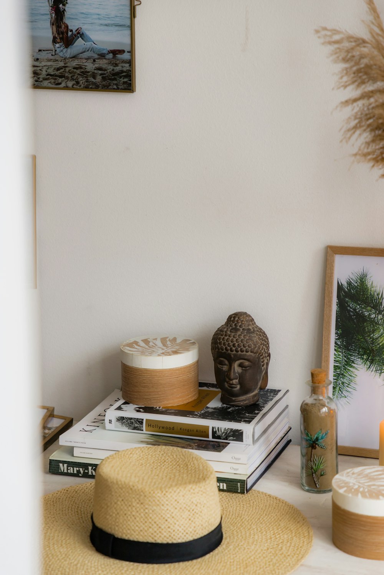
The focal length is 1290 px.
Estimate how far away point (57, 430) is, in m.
2.271
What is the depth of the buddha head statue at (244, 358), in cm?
212.8
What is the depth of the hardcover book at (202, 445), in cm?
209.8
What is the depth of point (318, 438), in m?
2.045
